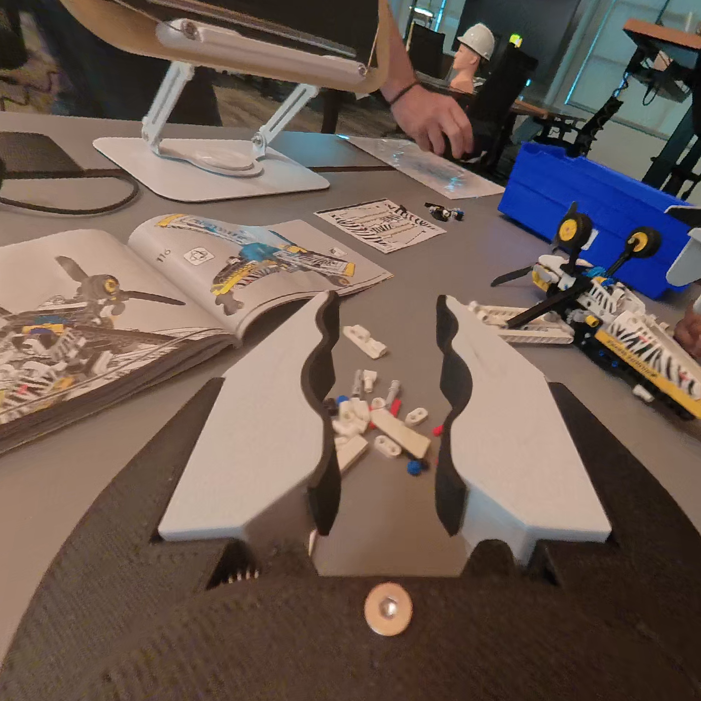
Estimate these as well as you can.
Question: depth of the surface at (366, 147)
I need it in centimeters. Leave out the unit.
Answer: 73.8

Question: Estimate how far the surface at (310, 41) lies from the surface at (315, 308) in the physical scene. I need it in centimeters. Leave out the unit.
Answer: 38.2

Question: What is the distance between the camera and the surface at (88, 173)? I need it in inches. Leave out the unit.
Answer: 15.9

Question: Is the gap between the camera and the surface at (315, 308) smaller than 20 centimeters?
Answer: Yes.

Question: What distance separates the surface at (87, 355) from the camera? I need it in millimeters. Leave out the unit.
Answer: 216

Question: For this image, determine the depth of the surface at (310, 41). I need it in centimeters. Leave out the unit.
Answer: 37.8

